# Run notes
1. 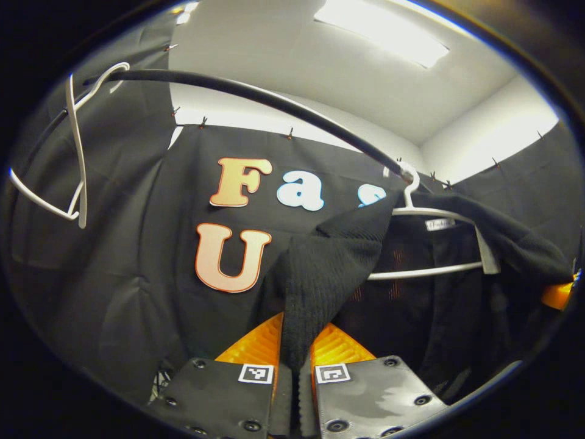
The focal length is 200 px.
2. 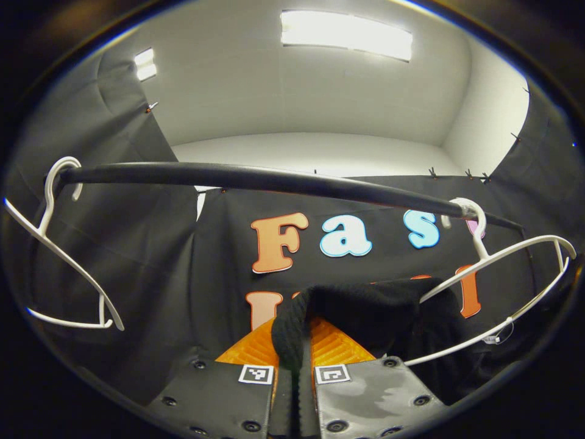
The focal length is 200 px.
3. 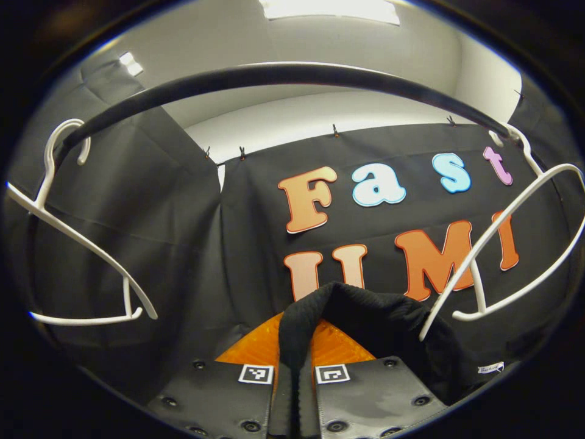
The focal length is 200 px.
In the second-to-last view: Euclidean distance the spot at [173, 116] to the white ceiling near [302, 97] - 105.0cm.
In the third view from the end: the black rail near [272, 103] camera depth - 16.5cm.
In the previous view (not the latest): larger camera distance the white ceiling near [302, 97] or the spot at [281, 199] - The white ceiling near [302, 97].
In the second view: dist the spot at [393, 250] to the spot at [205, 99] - 162.2cm.
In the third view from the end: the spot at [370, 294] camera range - 18.7cm.
